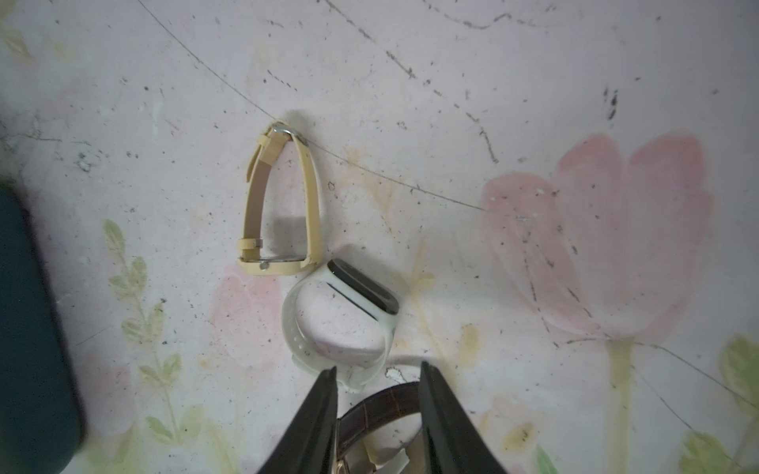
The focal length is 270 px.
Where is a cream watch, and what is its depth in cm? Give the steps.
Position in the image: (272, 140)
Edges: (280, 121), (280, 274)
Span in the image = 274 − 121 = 153 px
Actual span ≈ 7.5 cm
Distance from the camera = focal length × actual span / span in the image = 270 × 7.5 / 153 = 13.2 cm
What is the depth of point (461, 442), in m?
0.062
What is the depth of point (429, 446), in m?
0.084
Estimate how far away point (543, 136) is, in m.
0.135
